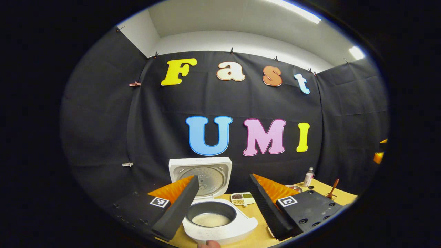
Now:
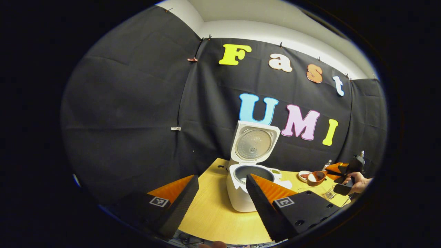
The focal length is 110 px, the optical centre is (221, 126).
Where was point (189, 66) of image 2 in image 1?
[132, 93]
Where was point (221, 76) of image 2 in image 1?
[163, 100]
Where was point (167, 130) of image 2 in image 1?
[119, 167]
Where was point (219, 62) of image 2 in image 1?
[162, 83]
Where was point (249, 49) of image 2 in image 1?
[194, 62]
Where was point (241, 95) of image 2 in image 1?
[187, 120]
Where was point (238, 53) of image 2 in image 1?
[182, 69]
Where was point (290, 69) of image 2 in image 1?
[242, 77]
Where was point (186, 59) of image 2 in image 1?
[127, 85]
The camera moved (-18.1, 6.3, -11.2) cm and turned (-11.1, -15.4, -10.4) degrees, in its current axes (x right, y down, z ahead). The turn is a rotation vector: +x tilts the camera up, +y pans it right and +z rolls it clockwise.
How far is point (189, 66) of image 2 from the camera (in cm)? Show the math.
Match in image 1: (132, 93)
Lens distortion: too large to triangulate
Estimated depth ~ 89.6 cm
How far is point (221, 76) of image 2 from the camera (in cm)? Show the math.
Match in image 1: (163, 100)
Lens distortion: too large to triangulate
Estimated depth ~ 90.8 cm
